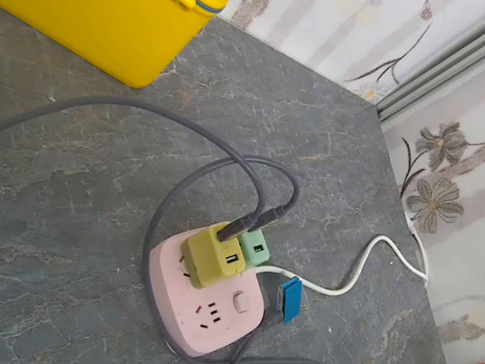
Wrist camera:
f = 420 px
Operator: I'm curious how wide the plug at (212, 259) is. In metres, please. Number only.
Robot: 0.048
Operator: Estimate the true distance between the pink power strip at (208, 316) and the plug at (212, 259). In metres, please. Number only.
Robot: 0.054
